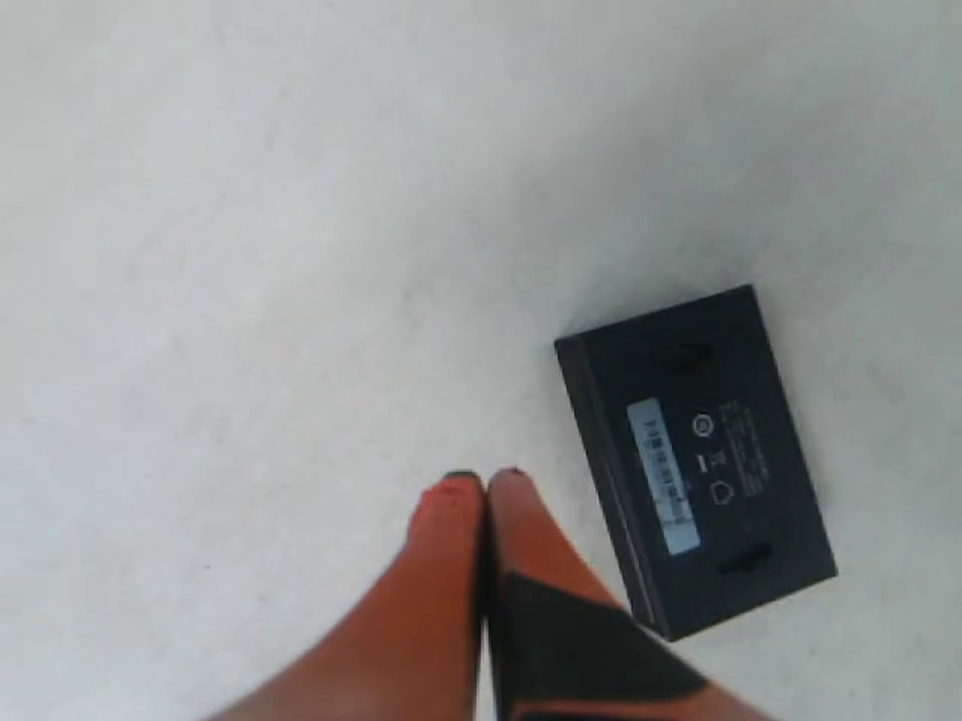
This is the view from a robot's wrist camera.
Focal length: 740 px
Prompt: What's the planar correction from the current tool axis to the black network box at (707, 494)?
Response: 5.8 centimetres to the right, 3.7 centimetres down

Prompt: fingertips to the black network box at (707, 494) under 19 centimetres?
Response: Yes

